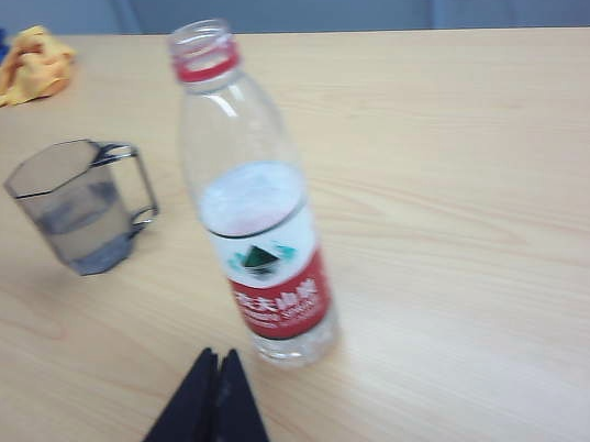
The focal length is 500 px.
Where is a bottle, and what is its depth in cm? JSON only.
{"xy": [244, 177], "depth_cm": 24.1}
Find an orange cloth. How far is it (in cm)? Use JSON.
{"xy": [34, 70], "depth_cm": 82.9}
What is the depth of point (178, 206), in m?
0.508
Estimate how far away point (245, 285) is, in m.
0.281
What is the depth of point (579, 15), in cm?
160.4
